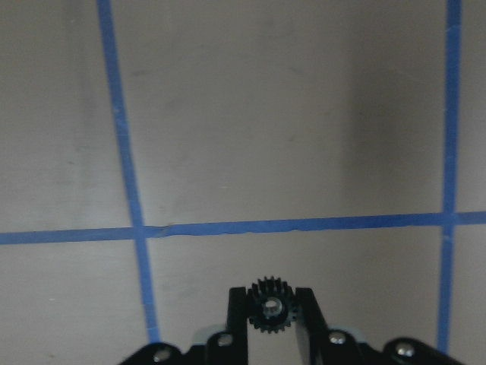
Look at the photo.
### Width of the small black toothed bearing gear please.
The breadth of the small black toothed bearing gear is about 0.018 m.

